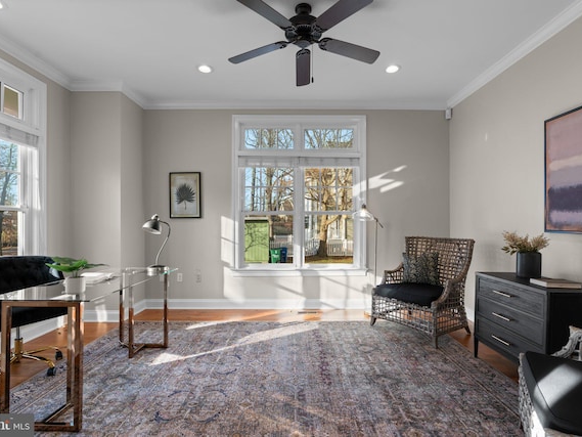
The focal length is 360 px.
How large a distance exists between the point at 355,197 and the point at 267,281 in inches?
64.5

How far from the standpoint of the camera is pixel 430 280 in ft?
12.5

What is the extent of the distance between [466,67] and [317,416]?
3.55m

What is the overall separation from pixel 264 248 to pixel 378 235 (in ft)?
5.08

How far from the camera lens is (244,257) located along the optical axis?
4.90 m

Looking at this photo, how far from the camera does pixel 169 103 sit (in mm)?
4732

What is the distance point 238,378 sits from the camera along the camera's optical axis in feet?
8.76

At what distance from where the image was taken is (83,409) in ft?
7.31

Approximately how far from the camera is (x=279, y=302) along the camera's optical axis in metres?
4.75

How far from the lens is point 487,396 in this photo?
2.40 metres

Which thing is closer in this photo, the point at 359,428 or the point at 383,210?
the point at 359,428

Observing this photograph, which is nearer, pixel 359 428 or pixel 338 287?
pixel 359 428

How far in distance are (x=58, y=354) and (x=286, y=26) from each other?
3178mm

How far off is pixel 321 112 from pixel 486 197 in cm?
226

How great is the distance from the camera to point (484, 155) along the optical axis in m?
3.98

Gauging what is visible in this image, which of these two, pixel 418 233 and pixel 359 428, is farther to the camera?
pixel 418 233

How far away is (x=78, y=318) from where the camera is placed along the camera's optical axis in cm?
193

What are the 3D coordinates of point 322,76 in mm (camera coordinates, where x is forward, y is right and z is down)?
(3914, 347, -1554)

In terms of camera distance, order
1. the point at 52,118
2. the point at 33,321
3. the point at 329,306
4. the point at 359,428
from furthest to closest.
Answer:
the point at 329,306 > the point at 52,118 > the point at 33,321 > the point at 359,428

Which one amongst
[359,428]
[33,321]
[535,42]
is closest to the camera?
[359,428]

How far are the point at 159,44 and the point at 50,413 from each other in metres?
2.96

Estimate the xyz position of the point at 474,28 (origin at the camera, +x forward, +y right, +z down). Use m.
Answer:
(2.95, 1.51, -1.56)

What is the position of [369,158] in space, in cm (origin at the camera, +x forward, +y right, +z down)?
(478, 105, -81)
